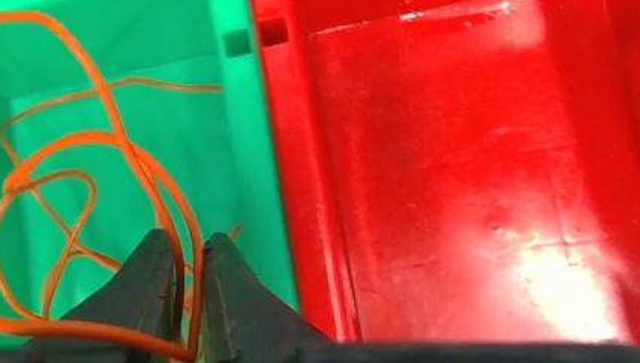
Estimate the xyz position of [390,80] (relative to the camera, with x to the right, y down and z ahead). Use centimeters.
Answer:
(2.3, -3.5, 23.5)

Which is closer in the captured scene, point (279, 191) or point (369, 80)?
point (279, 191)

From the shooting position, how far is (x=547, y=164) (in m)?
0.229

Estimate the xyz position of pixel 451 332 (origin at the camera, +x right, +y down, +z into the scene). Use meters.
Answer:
(0.042, 0.050, 0.226)

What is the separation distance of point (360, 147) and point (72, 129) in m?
0.107

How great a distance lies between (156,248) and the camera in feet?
0.414

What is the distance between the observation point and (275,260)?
15.7 cm

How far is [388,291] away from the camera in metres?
0.228

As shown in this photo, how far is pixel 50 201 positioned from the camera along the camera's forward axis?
0.236 metres

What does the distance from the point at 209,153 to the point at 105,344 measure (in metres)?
0.158

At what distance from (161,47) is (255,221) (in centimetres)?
8.7

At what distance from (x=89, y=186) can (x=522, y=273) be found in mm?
154

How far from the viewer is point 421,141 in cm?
23.2

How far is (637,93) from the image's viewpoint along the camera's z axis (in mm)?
222

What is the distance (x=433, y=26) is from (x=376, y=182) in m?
0.058

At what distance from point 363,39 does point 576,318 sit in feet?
0.376

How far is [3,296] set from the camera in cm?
21.3

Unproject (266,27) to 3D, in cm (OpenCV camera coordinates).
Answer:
(-1.4, -3.8, 16.2)

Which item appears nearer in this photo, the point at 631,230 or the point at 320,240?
the point at 320,240

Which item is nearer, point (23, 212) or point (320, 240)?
point (320, 240)

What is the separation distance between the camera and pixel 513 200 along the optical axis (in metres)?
0.229
